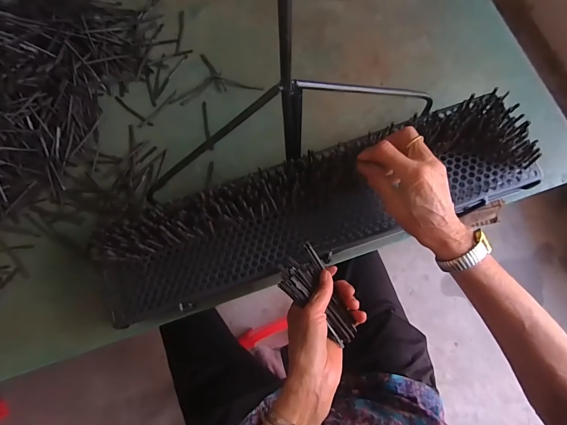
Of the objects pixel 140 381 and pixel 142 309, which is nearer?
pixel 142 309

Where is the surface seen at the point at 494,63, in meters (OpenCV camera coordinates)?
(0.381, -0.269, 0.575)

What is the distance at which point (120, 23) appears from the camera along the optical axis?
60.8cm

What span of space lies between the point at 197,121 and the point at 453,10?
20.64 inches

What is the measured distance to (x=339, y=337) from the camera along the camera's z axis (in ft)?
1.197

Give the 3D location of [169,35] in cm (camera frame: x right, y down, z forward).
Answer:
(-22.1, -34.3, 61.2)

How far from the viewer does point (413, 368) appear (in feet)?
1.623

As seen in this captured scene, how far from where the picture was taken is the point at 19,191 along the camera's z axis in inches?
20.95

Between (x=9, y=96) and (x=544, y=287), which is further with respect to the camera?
(x=544, y=287)

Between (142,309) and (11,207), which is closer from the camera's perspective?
(142,309)

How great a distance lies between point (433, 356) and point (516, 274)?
45.1 cm

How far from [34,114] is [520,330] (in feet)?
2.487

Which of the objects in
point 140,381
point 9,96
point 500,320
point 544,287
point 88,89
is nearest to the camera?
point 500,320

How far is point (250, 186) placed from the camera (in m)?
0.410

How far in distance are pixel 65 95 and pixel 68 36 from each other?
0.342ft

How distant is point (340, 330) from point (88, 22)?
0.682 metres

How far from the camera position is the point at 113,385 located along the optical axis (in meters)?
1.080

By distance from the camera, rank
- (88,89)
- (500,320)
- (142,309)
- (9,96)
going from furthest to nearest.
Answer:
(88,89)
(9,96)
(142,309)
(500,320)

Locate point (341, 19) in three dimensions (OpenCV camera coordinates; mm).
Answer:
(112, -375, 620)

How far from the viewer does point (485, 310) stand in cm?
35.1

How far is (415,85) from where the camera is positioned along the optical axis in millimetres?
571

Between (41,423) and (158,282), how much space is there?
1.030 m

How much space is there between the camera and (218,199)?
41.0 centimetres
